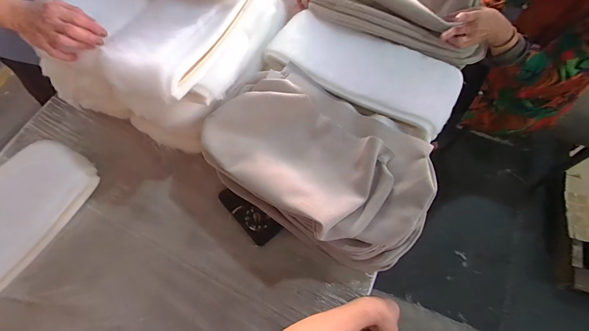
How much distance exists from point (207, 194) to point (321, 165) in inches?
11.70

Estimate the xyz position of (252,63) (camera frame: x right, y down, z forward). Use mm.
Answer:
(-106, -257, 739)

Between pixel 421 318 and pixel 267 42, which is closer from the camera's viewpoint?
pixel 267 42

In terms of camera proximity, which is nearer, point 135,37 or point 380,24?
point 135,37

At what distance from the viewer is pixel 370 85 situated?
2.483 feet

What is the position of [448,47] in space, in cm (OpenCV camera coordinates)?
(37.9, -29.2, 72.2)

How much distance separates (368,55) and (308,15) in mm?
193

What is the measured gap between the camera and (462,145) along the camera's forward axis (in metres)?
1.473

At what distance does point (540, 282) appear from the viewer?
1.214 metres

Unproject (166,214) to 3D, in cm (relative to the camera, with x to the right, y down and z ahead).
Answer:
(-30.8, 11.7, 70.8)

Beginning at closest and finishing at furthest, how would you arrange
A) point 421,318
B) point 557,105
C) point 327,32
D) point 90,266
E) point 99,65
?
point 99,65
point 90,266
point 327,32
point 557,105
point 421,318

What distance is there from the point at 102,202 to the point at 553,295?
1656 millimetres

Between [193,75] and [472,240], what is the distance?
1.352 meters

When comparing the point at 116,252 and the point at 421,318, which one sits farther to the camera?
the point at 421,318

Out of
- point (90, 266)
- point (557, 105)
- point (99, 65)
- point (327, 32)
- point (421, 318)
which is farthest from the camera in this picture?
point (421, 318)

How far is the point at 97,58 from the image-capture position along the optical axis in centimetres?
56.1

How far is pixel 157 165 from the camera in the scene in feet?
2.498

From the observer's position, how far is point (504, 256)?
4.192 ft

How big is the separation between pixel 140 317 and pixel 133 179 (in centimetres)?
32.4

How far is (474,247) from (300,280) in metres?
1.058

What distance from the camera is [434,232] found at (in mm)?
1378

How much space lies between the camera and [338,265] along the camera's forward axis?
64.0 centimetres

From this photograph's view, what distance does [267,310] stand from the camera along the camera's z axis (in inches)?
24.18
